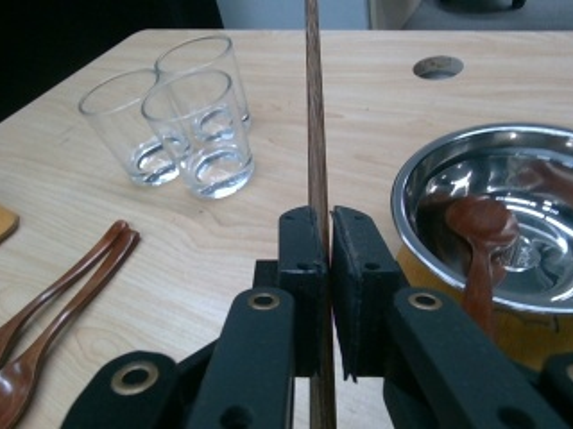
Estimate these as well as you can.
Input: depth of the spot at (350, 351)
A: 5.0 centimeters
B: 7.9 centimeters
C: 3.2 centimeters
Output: B
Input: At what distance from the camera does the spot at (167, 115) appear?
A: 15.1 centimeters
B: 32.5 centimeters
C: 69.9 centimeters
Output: B
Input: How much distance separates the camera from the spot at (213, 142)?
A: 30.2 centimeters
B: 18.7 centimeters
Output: A
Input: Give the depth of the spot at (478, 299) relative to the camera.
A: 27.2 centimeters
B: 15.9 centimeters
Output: B
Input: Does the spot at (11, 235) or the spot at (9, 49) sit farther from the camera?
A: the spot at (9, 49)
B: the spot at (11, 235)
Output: A
